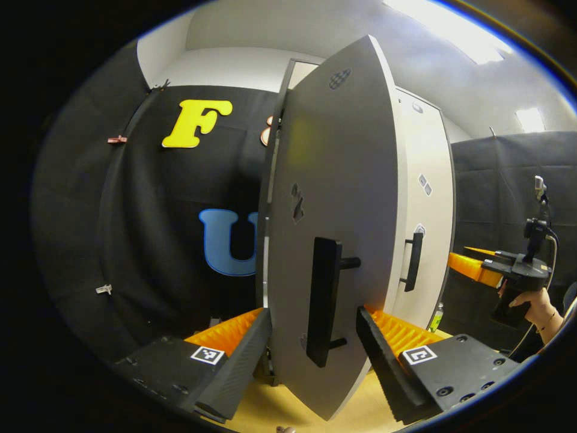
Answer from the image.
The camera's distance to point 469,176 comes out to 0.84 m.
The additional distance from the camera to point 237,115, beyond point 381,308, is 0.66 m.
When point 446,110 and point 229,257 are compared by distance to the camera, the closer is point 229,257.
From the viewpoint of this photo, point 218,105 is 0.75 m away.
